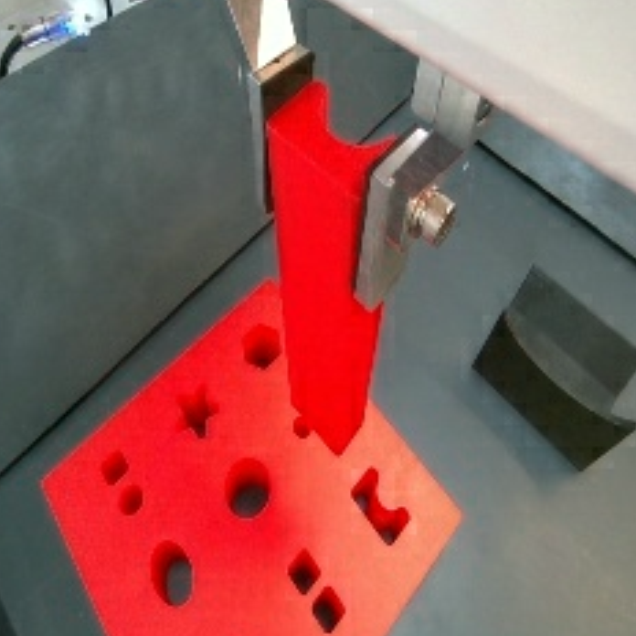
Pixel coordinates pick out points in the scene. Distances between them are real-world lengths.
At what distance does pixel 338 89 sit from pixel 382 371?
276 mm

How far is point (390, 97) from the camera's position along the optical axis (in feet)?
1.925

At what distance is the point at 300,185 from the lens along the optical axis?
12.9 cm

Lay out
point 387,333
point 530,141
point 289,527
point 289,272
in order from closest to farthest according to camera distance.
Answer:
point 289,272 → point 289,527 → point 387,333 → point 530,141

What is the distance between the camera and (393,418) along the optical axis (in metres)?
0.409

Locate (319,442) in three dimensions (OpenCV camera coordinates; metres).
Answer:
(0.001, 0.074, 0.343)

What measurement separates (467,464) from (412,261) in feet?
0.582

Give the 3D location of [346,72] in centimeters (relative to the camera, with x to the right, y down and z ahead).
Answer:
(3.6, -23.1, 53.8)

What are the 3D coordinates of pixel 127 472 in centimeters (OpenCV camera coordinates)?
(-14.6, 8.9, 32.1)

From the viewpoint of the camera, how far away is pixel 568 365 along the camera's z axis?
447 millimetres

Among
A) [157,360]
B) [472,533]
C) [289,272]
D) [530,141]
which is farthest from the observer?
[530,141]

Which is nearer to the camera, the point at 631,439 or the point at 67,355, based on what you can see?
the point at 67,355

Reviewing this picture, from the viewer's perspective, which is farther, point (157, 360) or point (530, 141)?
point (530, 141)

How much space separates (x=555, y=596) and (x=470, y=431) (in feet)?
0.382

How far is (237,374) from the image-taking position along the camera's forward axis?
364 millimetres

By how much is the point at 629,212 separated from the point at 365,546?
45.8 centimetres

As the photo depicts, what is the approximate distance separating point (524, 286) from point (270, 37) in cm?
41.2

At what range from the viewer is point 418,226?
0.350ft

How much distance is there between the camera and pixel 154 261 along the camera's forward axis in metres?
0.419

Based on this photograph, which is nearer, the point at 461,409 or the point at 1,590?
the point at 1,590

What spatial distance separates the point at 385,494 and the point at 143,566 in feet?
0.588

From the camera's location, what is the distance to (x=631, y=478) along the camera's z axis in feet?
1.324

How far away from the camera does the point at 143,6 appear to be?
39.6cm
